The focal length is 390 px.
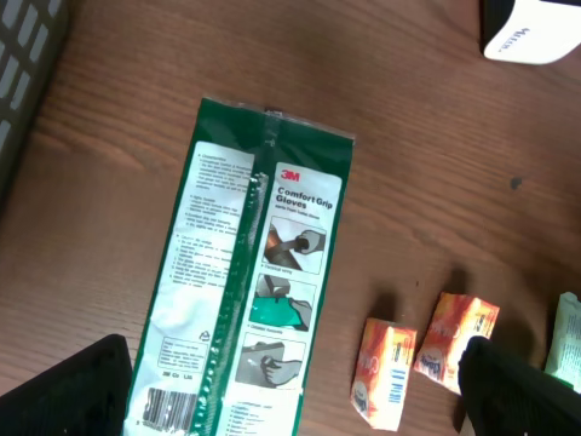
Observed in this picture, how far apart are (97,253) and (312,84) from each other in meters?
0.235

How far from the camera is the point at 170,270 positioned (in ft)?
1.021

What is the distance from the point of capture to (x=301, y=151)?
34.4 cm

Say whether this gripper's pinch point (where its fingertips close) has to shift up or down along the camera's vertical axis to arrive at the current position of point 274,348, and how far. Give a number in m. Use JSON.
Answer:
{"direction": "down", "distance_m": 0.070}

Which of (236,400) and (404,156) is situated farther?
(404,156)

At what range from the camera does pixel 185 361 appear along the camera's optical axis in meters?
0.303

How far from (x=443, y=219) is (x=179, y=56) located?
11.02 inches

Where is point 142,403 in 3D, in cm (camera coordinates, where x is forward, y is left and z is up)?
(29.4, 11.2, -14.0)

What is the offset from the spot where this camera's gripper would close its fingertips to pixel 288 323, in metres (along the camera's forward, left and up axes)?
(0.224, 0.001, -0.052)

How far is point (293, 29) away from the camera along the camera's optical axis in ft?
1.184

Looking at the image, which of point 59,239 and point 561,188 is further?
point 561,188

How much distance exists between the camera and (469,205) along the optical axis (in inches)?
14.75

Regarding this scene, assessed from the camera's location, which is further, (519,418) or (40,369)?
(40,369)

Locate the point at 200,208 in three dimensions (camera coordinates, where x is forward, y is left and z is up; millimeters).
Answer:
(320, 73, 7)

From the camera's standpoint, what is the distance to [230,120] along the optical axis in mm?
338

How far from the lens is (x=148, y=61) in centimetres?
33.4

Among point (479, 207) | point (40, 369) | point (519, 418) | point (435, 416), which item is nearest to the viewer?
point (519, 418)

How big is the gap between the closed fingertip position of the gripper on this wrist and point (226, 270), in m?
0.227

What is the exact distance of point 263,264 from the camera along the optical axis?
0.320 metres

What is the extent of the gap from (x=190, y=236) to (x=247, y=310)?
0.075 metres

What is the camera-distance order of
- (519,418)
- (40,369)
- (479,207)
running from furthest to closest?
1. (479,207)
2. (40,369)
3. (519,418)

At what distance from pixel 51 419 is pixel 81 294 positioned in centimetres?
26.8

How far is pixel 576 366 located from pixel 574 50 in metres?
0.324

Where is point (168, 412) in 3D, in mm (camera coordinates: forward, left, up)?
(296, 92, -147)

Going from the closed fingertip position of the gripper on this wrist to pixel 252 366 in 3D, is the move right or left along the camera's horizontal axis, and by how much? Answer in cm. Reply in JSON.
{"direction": "left", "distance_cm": 3.0}

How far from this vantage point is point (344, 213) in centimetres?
35.2

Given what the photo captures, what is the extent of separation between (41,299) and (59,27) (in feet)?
0.683
